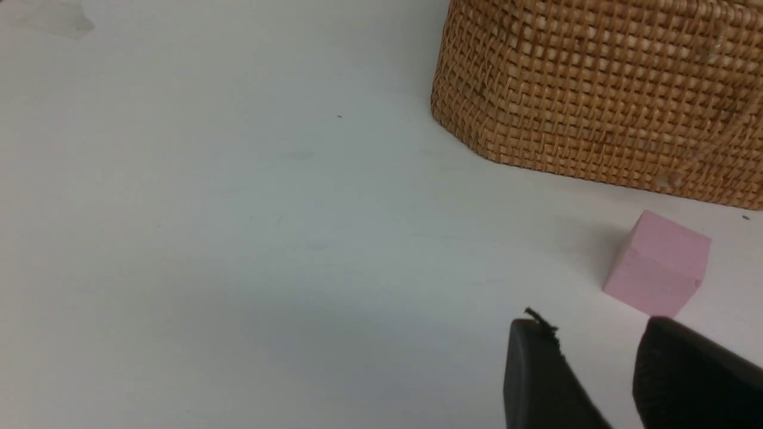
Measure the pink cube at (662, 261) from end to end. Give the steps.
True span ≈ 4.6 cm
Opposite edges: (639, 309), (681, 225)
Apparent span = √((681 − 639)² + (309 − 225)²) = 94 px
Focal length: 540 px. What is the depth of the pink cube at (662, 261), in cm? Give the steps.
Distance = focal length × true span / apparent span = 540 × 4.6 / 94 = 26.4 cm
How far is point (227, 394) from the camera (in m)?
0.210
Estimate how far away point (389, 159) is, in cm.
33.0
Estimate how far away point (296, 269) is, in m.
0.258
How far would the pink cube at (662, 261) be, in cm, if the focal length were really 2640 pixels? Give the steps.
Distance = focal length × true span / apparent span = 2640 × 4.6 / 94 = 129.2 cm
